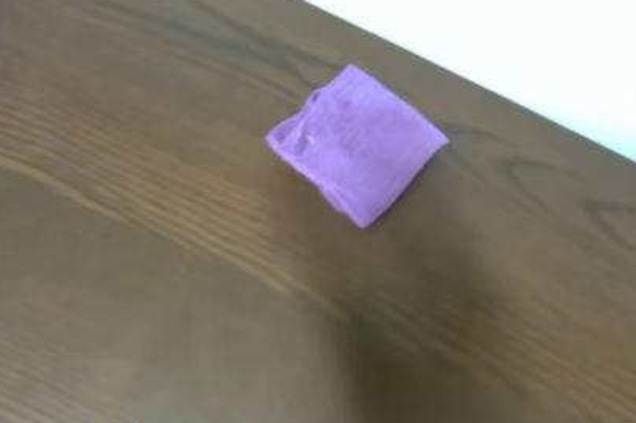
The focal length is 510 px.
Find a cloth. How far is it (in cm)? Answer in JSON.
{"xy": [359, 140], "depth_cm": 49.3}
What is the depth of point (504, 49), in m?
0.589
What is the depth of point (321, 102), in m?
0.473
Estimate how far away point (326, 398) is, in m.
0.427
